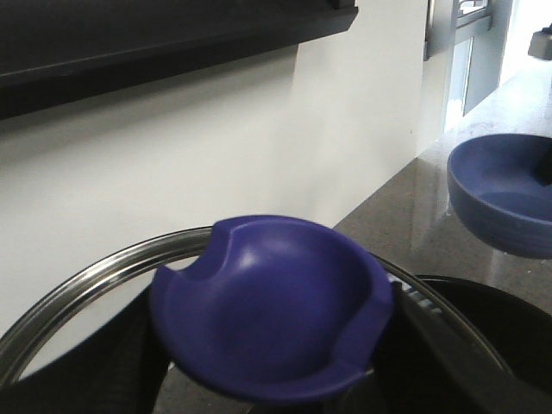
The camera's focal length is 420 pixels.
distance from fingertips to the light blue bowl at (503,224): 10.6 inches
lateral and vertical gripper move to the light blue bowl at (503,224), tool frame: 6.8 inches to the right and 2.6 inches down
